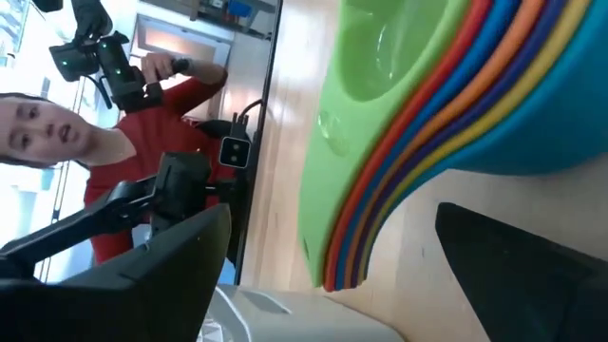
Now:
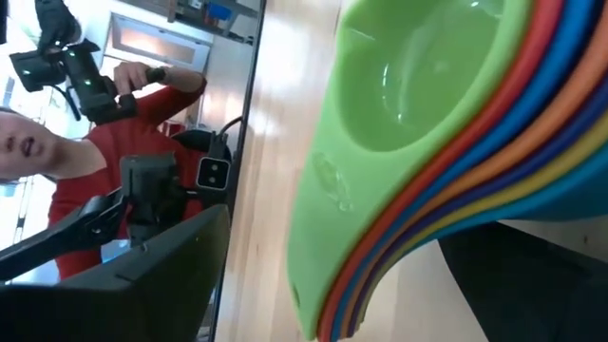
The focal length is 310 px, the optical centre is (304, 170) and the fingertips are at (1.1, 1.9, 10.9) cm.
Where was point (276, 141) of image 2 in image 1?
[292, 126]
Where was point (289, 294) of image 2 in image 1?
[300, 250]
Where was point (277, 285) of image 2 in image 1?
[293, 254]
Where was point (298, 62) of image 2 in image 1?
[313, 51]
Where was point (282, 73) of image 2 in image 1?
[298, 64]
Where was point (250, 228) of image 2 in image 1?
[269, 201]
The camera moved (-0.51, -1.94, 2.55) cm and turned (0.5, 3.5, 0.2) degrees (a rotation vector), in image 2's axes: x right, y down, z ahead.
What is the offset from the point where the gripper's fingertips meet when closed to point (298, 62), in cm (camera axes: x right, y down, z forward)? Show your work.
Match in image 1: (313, 51)
Lens distortion: small
With the camera's turn undone = (313, 51) rotated by (-0.5, -3.5, -0.2) degrees = (294, 54)
Shift in y = 54 - 62 = -8 px, too small to triangulate
Estimated depth ≈ 30.4 cm
Right of the camera = (x - centre x) × depth / focal length = (298 - 304) × 30.4 / 310 = -0.6 cm
Down from the camera = (y - centre y) × depth / focal length = (62 - 170) × 30.4 / 310 = -10.6 cm
From the fingertips = (right, down, depth) - fingertips = (-0.6, -10.6, 30.4) - (1.1, 1.9, 10.9) = (-1.7, -12.5, 19.5) cm
Between the fingers? no
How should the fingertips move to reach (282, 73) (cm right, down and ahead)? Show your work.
Match in image 1: (298, 64)
Lens distortion: small
With the camera's turn undone = (298, 64) rotated by (-0.5, -3.5, -0.2) degrees = (279, 67)
Shift in y = 67 - 73 = -6 px, too small to triangulate
Estimated depth ≈ 34.3 cm
Right of the camera = (x - centre x) × depth / focal length = (282 - 304) × 34.3 / 310 = -2.4 cm
Down from the camera = (y - centre y) × depth / focal length = (73 - 170) × 34.3 / 310 = -10.7 cm
From the fingertips = (right, down, depth) - fingertips = (-2.4, -10.7, 34.3) - (1.1, 1.9, 10.9) = (-3.5, -12.6, 23.4) cm
Between the fingers? no
